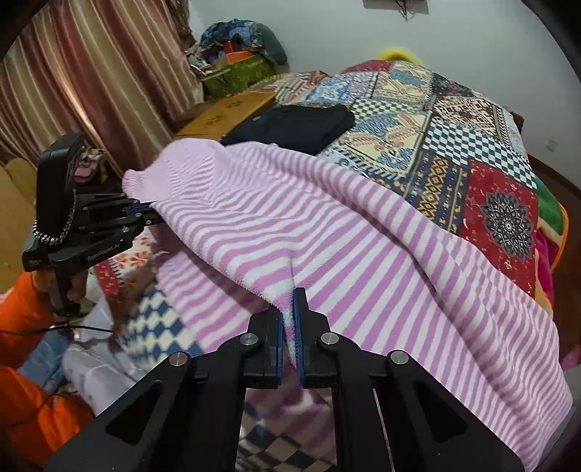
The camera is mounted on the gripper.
Please tell me the depth of point (215, 125) as seen from the camera.
A) 15.8 inches
B) 28.9 inches
C) 52.7 inches
D) 8.7 inches
B
distance from camera to point (441, 152)?
A) 23.2 inches
B) 10.9 inches
B
What's the distance to point (309, 357) from the camera position?
A) 1.9 inches
B) 2.8 inches
B
How far is point (114, 130) located from point (396, 204)?
A) 68.5 inches
B) 28.6 inches
C) 44.3 inches
D) 106.0 inches
A
Estimate the camera's range to point (410, 326).
A) 1.2 inches
B) 3.1 inches
C) 1.9 inches
D) 5.0 inches
D
What's the length of the vector from point (309, 357) to point (263, 168)?
A) 10.2 inches
B) 19.7 inches
A
